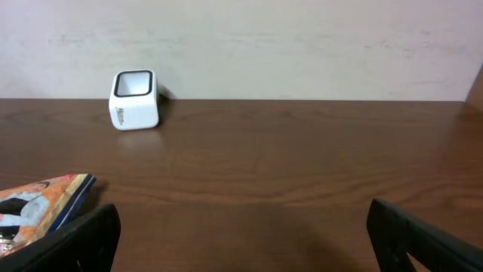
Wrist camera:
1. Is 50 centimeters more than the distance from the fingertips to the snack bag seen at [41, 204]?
Yes
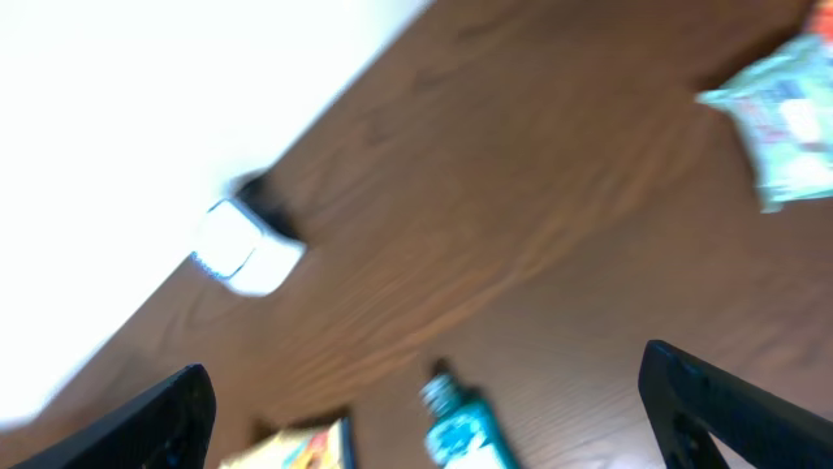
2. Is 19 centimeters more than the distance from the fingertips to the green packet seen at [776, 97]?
No
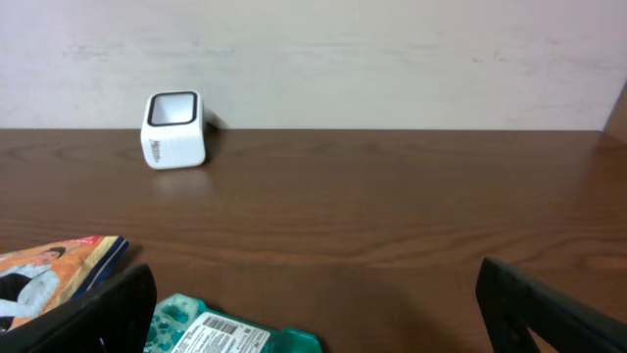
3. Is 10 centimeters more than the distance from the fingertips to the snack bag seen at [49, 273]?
No
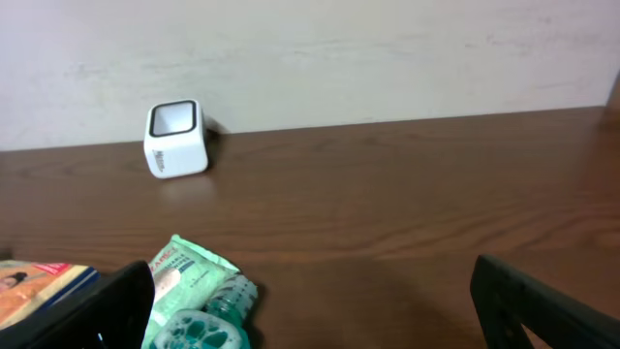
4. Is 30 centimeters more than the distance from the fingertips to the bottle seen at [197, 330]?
Yes
